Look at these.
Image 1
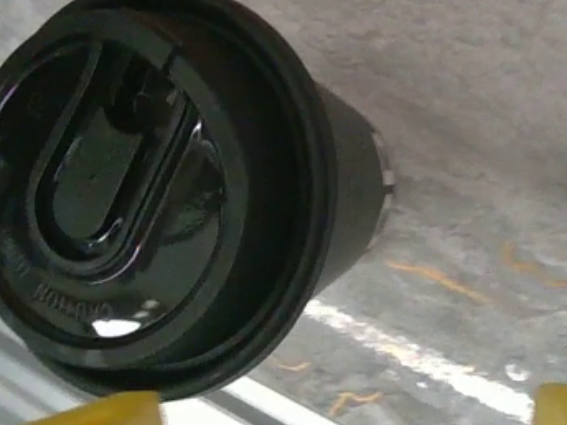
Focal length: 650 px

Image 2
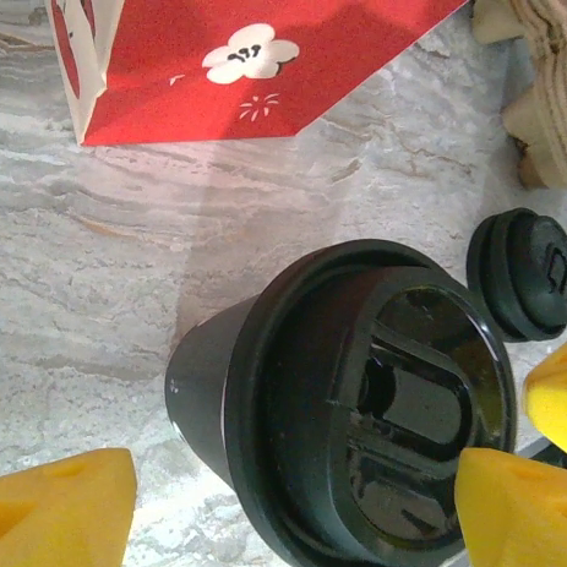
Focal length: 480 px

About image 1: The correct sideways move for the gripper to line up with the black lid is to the left.
